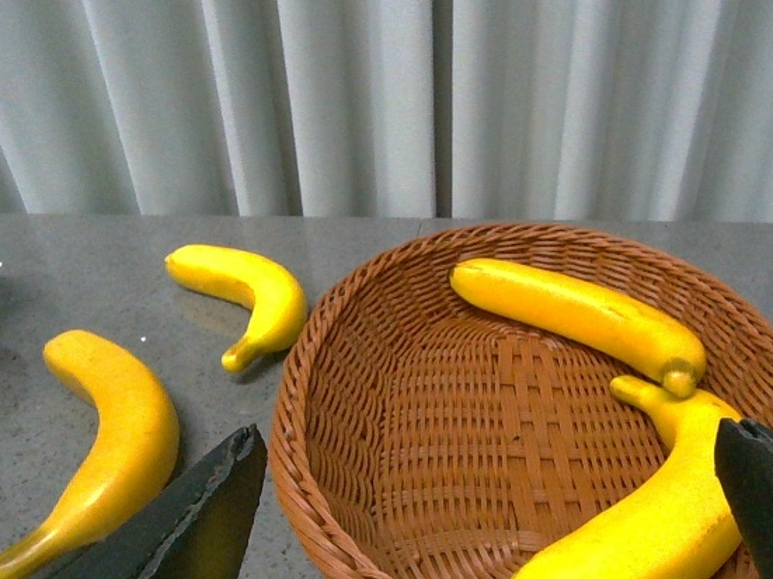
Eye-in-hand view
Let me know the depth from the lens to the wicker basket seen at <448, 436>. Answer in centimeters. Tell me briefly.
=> 30.8cm from the camera.
